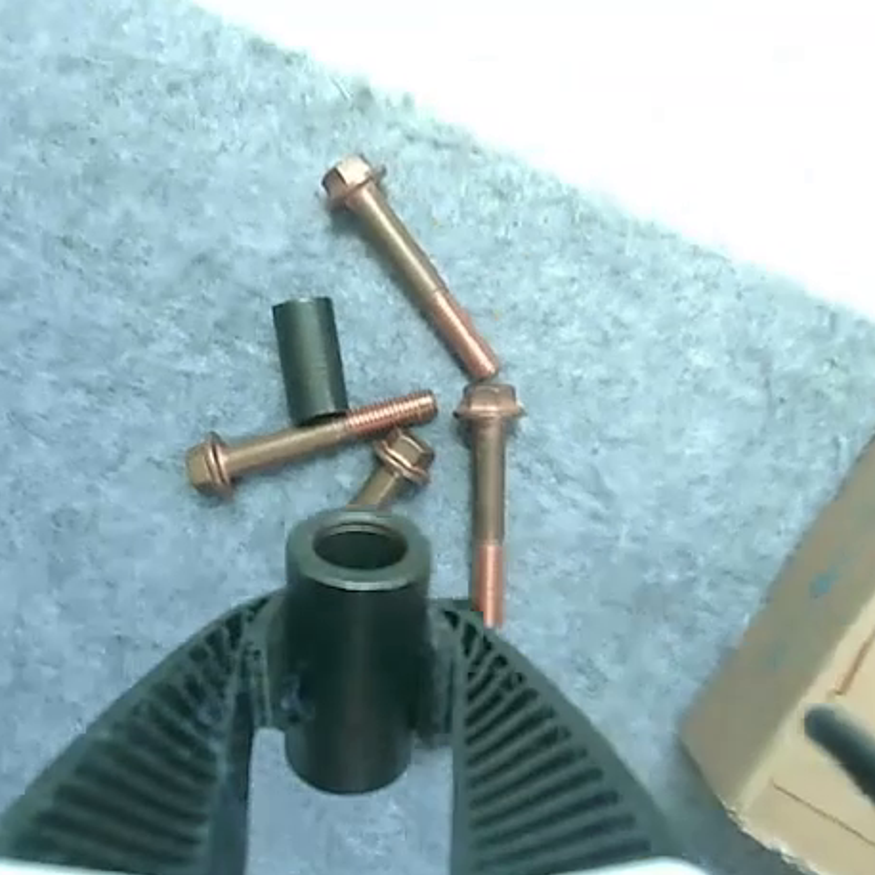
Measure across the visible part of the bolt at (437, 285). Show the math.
Actual span ≈ 7.2 cm
Opposite edges: (336, 163), (498, 359)
Span in the image = √((498 − 336)² + (359 − 163)²) = 254 px
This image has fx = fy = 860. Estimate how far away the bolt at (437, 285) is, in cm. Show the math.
Distance from the camera = focal length × actual span / span in the image = 860 × 7.2 / 254 = 24.4 cm
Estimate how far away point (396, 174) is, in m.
0.257
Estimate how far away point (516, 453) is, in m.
0.261
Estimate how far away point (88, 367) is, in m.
0.265
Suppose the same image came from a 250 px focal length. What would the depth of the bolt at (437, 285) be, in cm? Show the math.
Distance from the camera = focal length × actual span / span in the image = 250 × 7.2 / 254 = 7.1 cm
